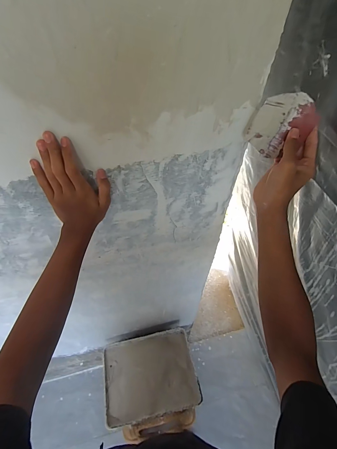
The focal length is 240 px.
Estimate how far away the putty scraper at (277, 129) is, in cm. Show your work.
Edges: (306, 93), (259, 153)
Real size ≈ 11.9 cm
Size in the image = √((306 - 259)² + (153 - 93)²) = 76 px
Depth = focal length × real size / size in the image = 240 × 11.9 / 76 = 37.6 cm
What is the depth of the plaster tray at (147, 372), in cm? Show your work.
Edges: (104, 393), (195, 370)
Real size ≈ 36.9 cm
Size in the image = √((195 - 104)² + (393 - 370)²) = 94 px
Depth = focal length × real size / size in the image = 240 × 36.9 / 94 = 94.2 cm
